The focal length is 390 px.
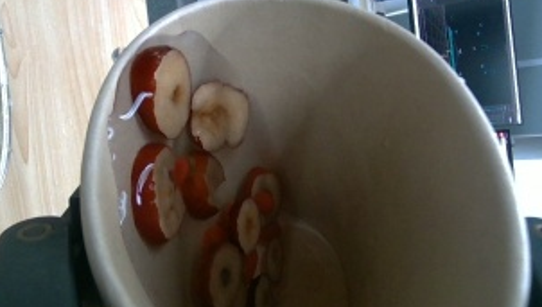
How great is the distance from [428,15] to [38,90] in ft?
5.373

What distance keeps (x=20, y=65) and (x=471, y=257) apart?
0.353 m

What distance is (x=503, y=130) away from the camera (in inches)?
63.19

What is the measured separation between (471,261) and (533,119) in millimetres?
2081

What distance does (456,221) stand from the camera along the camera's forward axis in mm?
80

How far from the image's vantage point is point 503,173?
0.073 metres

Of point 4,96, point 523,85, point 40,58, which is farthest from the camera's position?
point 523,85

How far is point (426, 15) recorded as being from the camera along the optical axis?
1630 millimetres

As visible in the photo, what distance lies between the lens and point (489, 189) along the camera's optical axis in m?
0.074

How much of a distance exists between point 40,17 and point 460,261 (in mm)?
376

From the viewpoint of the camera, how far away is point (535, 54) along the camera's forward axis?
1.748 metres

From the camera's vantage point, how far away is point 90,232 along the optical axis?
59 mm

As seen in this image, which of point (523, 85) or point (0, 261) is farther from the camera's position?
point (523, 85)

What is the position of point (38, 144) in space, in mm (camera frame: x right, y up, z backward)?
(-203, 8, -321)

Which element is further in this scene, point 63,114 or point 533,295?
point 63,114

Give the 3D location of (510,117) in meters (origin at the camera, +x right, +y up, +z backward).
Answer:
(0.923, 0.143, -1.593)

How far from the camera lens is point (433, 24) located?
5.347 ft
